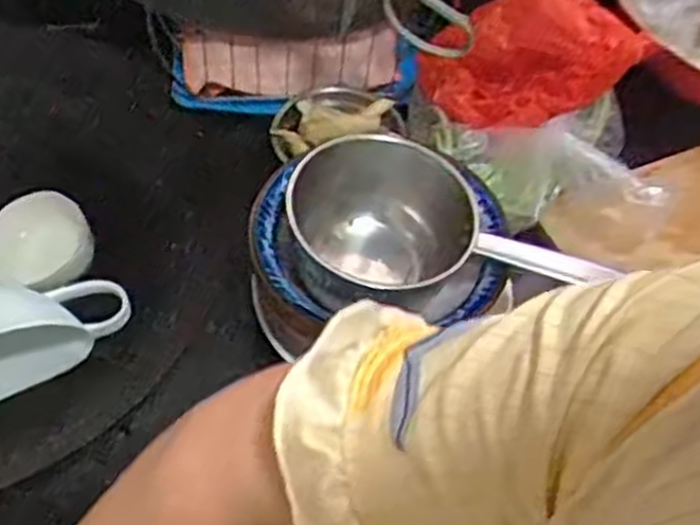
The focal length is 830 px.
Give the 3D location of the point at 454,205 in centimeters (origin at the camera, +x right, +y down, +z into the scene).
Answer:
(8.3, -4.5, 65.9)

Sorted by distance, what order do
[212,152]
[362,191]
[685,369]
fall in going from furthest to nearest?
[212,152] → [362,191] → [685,369]

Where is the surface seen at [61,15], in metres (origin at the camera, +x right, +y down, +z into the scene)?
(-0.301, -0.259, 0.857)

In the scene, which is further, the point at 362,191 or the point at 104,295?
the point at 104,295

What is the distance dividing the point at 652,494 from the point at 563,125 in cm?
54.7

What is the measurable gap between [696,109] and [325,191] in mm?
360

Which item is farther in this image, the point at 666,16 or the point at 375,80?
the point at 375,80

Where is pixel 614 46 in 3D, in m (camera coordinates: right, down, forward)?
(0.224, -0.184, 0.714)

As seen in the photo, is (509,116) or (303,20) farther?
(303,20)

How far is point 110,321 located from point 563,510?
574 mm

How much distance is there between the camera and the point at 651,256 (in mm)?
745

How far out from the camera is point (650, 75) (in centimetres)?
74.8

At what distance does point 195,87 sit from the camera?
849mm

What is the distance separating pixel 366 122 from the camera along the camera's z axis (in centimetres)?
78.3

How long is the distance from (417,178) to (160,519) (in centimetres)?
38.1

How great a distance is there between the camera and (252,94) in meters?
0.853

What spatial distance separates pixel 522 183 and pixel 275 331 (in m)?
0.253

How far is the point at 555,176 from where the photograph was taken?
741mm

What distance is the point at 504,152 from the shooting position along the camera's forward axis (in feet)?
2.387

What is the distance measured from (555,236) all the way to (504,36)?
0.187 m

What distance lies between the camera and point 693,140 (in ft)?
2.560

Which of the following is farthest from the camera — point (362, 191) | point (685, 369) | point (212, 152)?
point (212, 152)

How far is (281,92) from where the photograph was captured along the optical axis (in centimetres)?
87.0
